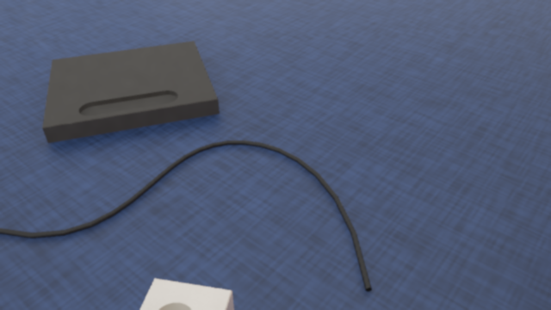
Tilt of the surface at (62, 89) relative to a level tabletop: 0 degrees
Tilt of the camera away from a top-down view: 52 degrees
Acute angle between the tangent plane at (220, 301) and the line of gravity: 90 degrees
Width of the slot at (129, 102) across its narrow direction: 2 centimetres
